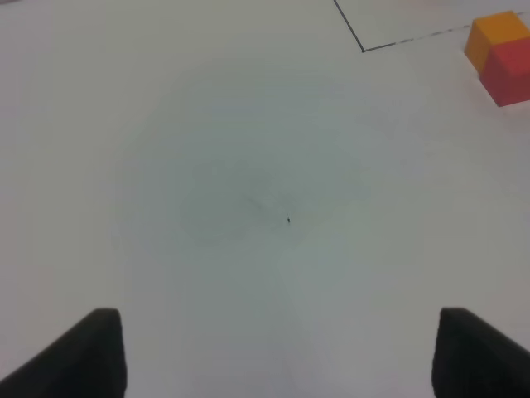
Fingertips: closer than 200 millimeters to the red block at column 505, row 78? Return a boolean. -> false
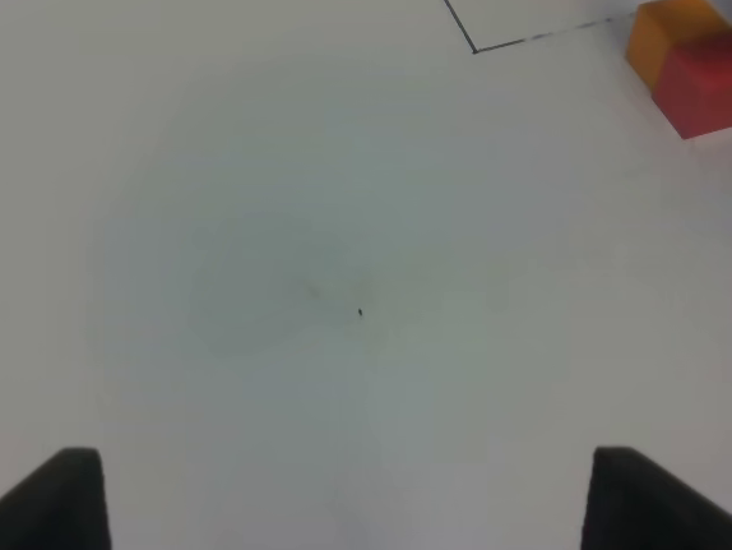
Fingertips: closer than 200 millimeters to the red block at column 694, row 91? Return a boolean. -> false
